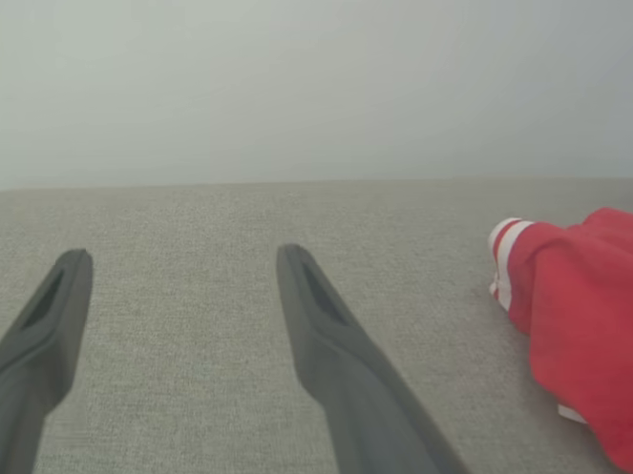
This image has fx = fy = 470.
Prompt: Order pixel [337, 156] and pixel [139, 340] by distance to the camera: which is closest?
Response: pixel [139, 340]

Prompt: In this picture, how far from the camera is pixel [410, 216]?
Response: 16.0 in

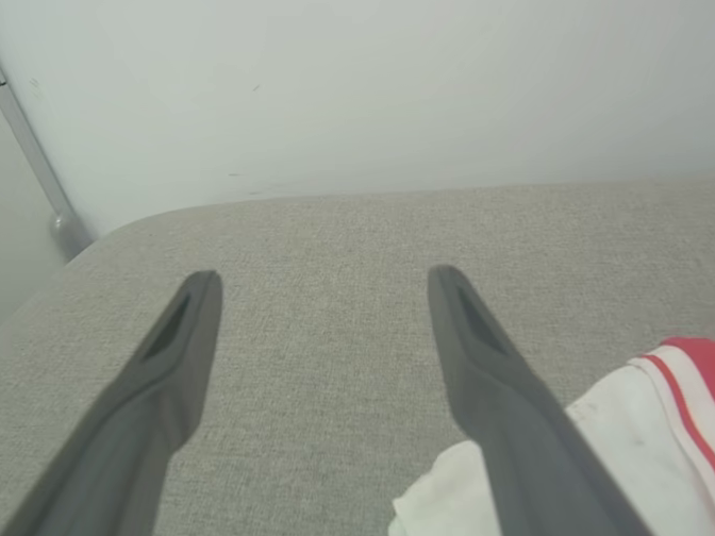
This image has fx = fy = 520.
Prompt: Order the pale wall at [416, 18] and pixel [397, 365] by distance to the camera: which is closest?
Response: pixel [397, 365]

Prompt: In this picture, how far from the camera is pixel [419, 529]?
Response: 7.5 in

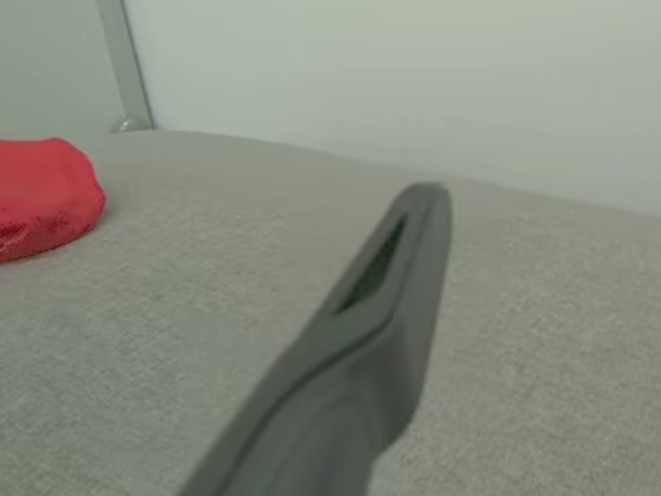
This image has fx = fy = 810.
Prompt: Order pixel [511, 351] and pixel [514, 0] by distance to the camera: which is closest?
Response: pixel [511, 351]

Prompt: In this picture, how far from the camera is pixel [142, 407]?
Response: 15.1 in

